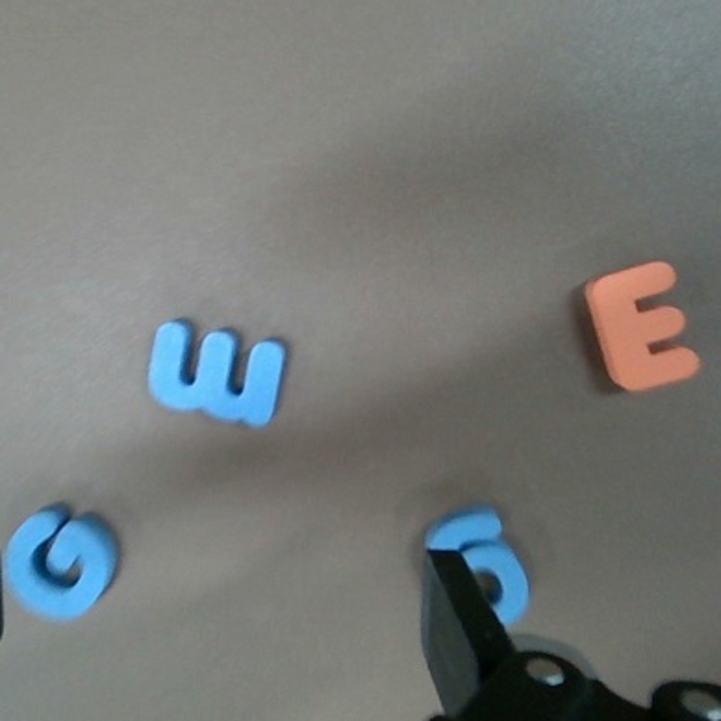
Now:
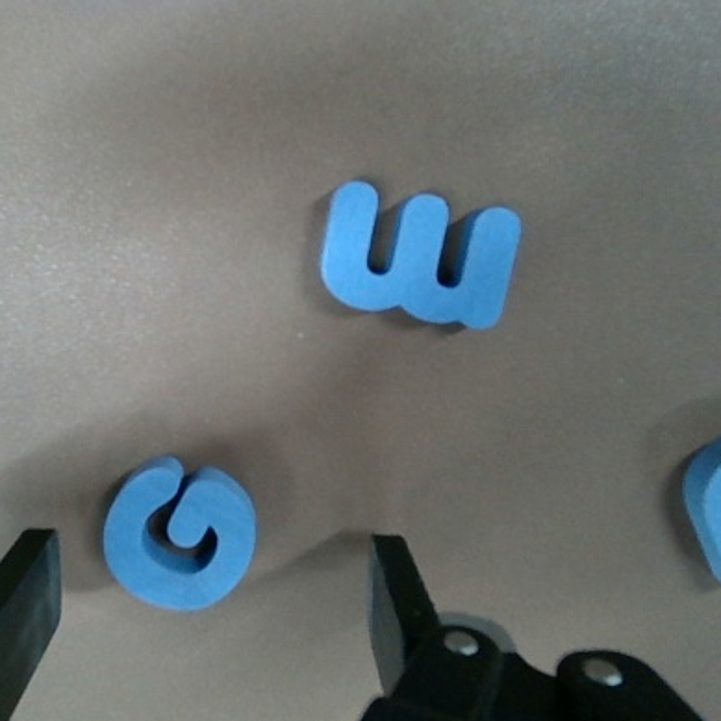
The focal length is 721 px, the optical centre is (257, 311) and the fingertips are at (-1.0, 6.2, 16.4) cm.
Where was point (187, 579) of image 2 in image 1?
[61, 595]
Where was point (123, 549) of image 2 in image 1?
[17, 571]
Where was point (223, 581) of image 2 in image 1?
[87, 596]
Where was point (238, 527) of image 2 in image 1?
[97, 558]
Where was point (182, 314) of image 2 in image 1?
[65, 406]
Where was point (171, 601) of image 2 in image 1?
[49, 610]
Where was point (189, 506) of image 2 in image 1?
[63, 543]
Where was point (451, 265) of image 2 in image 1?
[237, 380]
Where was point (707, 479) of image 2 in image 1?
[430, 540]
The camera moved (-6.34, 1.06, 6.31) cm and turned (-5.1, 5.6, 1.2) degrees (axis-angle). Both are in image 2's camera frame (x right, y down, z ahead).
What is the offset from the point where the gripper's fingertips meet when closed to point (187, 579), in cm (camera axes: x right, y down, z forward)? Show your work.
In image 1: (61, 595)
Lens distortion: small
With the camera's turn undone = (61, 595) rotated by (5.1, -5.6, -1.2) degrees = (-4, 535)
Shift in x = -4 - 187 = -191 px
Pixels from centre = -4 - 257 = -261 px
Depth = (focal length * move right - pixels from centre * move ahead) / shift = (721 * (-6.34) - (-261) * 6.31) / (-191) = (-4571.14 - (-1646.91)) / (-191) = -2924.23 / (-191) = 15.3 cm
Right of the camera = (x - centre x) * depth / focal length = (187 - 257) * 15.3 / 721 = -1.5 cm
Down from the camera = (y - centre y) * depth / focal length = (579 - 311) * 15.3 / 721 = 5.7 cm
From the fingertips = (right, down, depth) - fingertips = (-1.5, 5.7, 15.3) - (-1.0, 6.2, 16.4) = (-0.5, -0.5, -1.1) cm
If I closed now, would that point be between the fingertips? yes
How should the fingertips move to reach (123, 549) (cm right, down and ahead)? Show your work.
In image 1: (17, 571)
Lens distortion: small
With the camera's turn undone = (17, 571) rotated by (5.1, -5.6, -1.2) degrees = (-51, 514)
Shift in x = -51 - 123 = -174 px
Pixels from centre = -51 - 257 = -308 px
Depth = (focal length * move right - pixels from centre * move ahead) / shift = (721 * (-6.34) - (-308) * 6.31) / (-174) = (-4571.14 - (-1943.48)) / (-174) = -2627.66 / (-174) = 15.1 cm
Right of the camera = (x - centre x) * depth / focal length = (123 - 257) * 15.1 / 721 = -2.8 cm
Down from the camera = (y - centre y) * depth / focal length = (549 - 311) * 15.1 / 721 = 5.0 cm
From the fingertips = (right, down, depth) - fingertips = (-2.8, 5.0, 15.1) - (-1.0, 6.2, 16.4) = (-1.8, -1.2, -1.3) cm
If I closed now, would that point be between the fingertips? maybe
